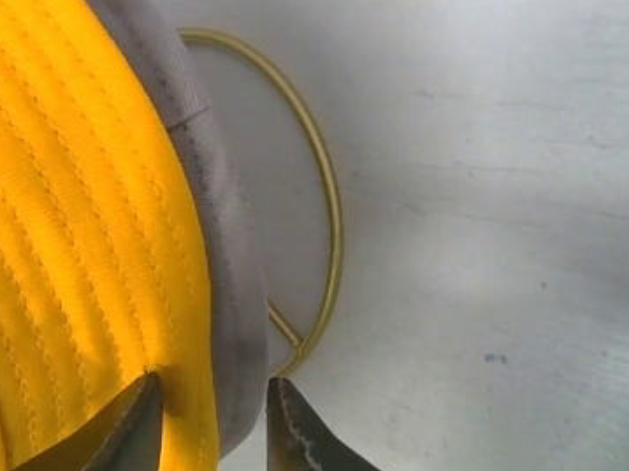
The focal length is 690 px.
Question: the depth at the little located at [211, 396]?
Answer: Its depth is about 0.141 m.

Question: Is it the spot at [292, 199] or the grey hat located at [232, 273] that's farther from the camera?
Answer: I think the spot at [292, 199].

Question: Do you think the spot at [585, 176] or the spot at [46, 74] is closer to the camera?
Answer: I'd say the spot at [46, 74].

